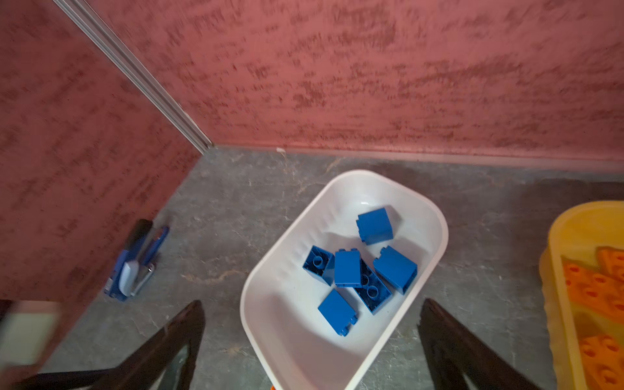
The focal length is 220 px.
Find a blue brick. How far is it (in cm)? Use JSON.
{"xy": [339, 313], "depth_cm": 26.7}
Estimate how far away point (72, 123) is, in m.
0.46
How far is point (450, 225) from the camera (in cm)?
29.2
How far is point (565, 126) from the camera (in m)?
0.27
